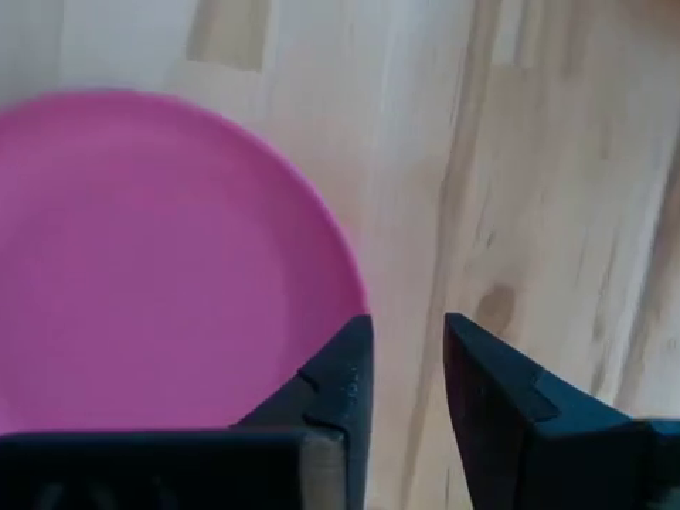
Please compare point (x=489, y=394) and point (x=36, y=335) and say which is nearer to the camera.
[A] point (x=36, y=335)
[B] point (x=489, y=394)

B

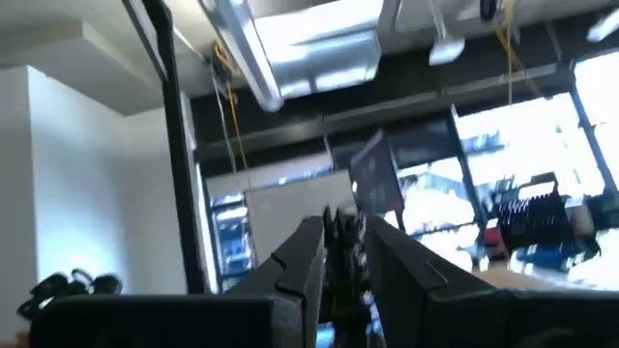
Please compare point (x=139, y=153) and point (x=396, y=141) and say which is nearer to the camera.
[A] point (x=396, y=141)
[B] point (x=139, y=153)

B

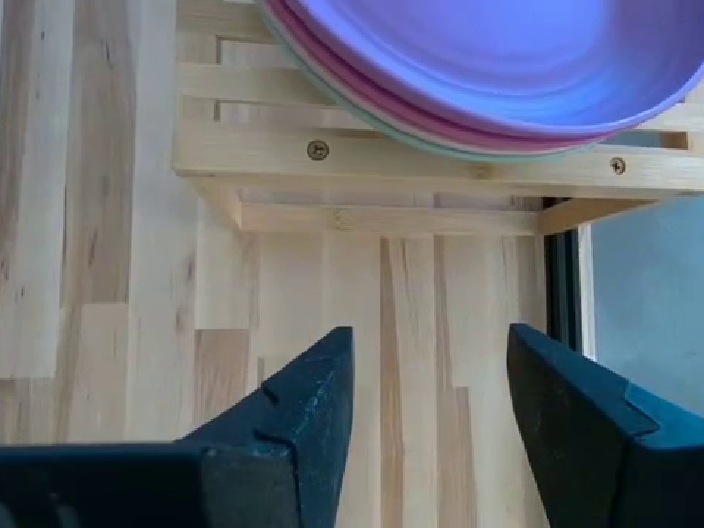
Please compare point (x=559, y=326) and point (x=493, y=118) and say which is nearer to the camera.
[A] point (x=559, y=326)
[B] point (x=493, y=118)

B

